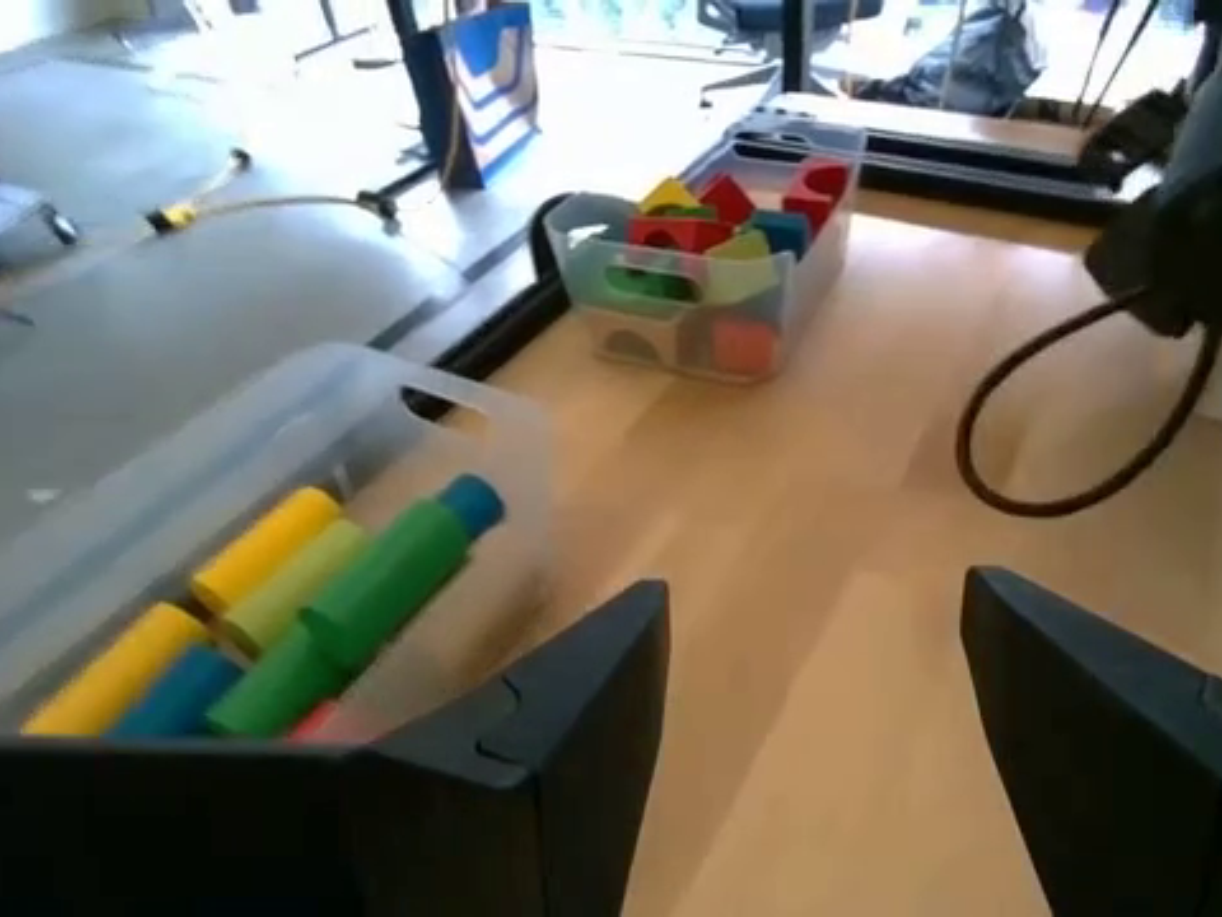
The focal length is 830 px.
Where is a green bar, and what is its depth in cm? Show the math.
Position in the image: (255, 622)
Endpoints: (235, 643), (356, 522)
Span in the image = sqrt((356 - 235)^2 + (643 - 522)^2) = 171 px
Actual span ≈ 6.5 cm
Distance from the camera = focal length * actual span / span in the image = 830 * 6.5 / 171 = 31.5 cm
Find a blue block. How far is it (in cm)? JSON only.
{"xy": [787, 230], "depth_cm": 45.2}
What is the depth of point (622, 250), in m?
0.431
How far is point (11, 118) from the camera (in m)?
3.539
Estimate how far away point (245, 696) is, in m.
0.288
